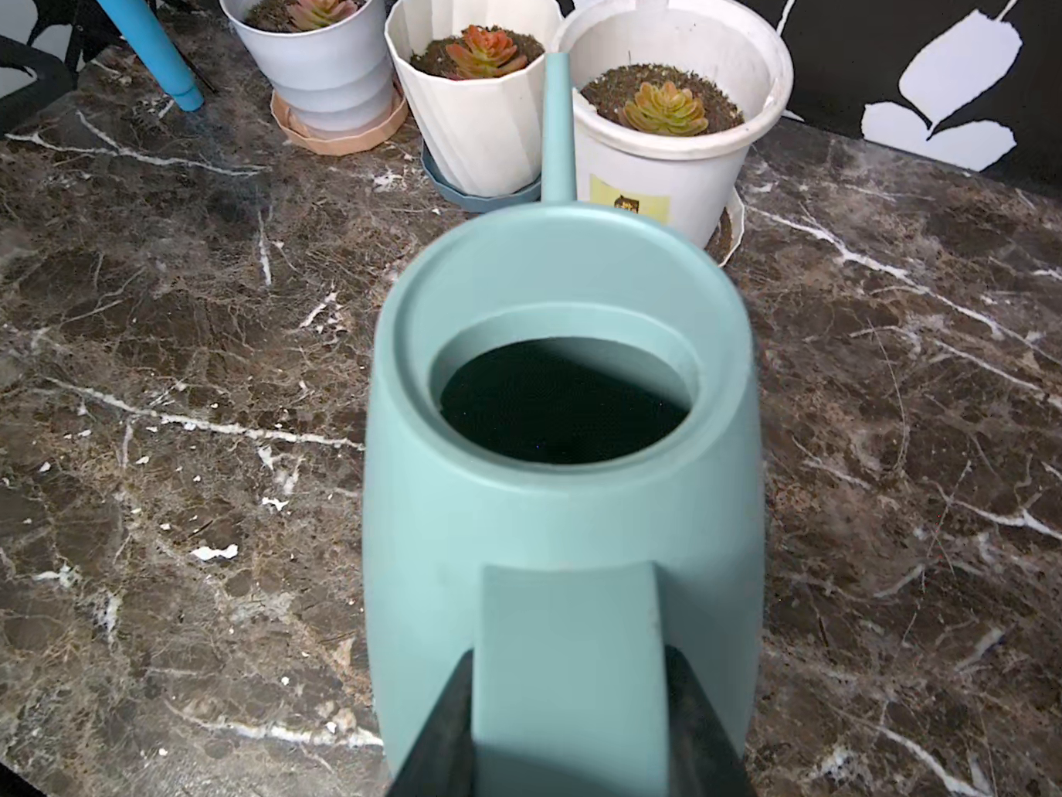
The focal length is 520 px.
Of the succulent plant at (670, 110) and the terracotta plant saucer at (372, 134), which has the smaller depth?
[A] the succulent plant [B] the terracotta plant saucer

A

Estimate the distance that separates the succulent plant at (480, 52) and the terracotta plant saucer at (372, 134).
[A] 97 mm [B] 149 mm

B

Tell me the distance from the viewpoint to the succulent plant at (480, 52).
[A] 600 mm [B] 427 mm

B

